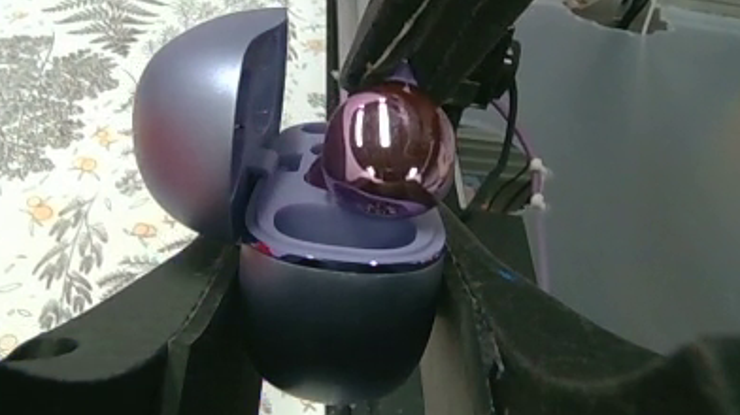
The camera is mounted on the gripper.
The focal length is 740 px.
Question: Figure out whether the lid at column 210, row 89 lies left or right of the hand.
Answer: Relative to the gripper, the lid at column 210, row 89 is on the left.

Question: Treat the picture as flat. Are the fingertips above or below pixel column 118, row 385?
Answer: The fingertips appear above pixel column 118, row 385 in the picture.

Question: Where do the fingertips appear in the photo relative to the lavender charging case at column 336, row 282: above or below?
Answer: The fingertips appear above the lavender charging case at column 336, row 282 in the photo.

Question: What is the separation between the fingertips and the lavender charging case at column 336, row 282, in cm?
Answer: The gap from the gripper tips to the lavender charging case at column 336, row 282 is around 6 centimetres.

